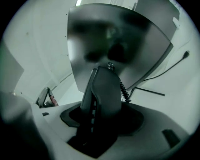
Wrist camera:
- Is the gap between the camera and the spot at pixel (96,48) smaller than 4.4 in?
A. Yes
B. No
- B
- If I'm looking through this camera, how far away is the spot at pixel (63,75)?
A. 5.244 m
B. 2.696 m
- B
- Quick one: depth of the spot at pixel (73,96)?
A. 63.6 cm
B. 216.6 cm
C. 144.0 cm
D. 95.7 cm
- B
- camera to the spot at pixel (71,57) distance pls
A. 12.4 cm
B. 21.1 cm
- B
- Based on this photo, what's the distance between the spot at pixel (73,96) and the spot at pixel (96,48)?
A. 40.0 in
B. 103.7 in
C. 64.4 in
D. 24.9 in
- B
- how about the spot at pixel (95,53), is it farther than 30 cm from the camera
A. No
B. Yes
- A
